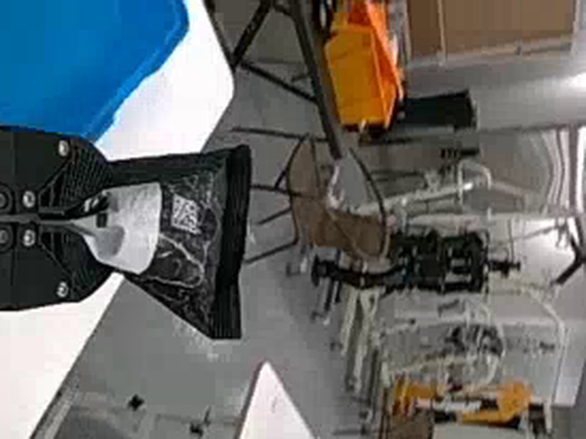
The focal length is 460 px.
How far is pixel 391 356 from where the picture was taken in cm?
543.7

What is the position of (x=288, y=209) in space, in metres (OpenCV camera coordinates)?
(-0.029, -0.055, 2.696)

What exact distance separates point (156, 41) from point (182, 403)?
1.80 meters

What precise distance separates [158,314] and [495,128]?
4198 mm

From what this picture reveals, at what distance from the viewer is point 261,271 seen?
2708mm

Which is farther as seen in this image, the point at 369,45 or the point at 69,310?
the point at 369,45

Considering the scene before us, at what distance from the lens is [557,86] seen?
193.83 inches

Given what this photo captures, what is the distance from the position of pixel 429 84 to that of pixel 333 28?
4366mm

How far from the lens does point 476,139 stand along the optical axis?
496.8cm

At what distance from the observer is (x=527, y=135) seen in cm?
488.1

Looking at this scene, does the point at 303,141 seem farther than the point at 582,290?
No

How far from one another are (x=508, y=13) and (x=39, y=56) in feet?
11.55

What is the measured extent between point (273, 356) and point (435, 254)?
1.25 meters

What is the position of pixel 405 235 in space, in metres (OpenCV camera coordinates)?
(0.756, 0.108, 3.179)

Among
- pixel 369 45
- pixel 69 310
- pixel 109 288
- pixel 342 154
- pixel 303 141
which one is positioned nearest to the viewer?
pixel 69 310

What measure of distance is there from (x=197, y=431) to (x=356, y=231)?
135.7cm

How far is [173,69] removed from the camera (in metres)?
0.67

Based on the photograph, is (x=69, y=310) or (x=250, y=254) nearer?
(x=69, y=310)

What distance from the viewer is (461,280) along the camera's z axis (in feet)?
10.52

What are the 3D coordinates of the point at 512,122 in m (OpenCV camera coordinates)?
(2.240, -0.995, 4.858)

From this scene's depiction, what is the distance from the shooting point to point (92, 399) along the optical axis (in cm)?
125.3

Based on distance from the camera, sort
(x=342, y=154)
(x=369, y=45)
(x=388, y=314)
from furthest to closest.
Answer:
(x=388, y=314), (x=342, y=154), (x=369, y=45)

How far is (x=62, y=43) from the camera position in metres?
0.47
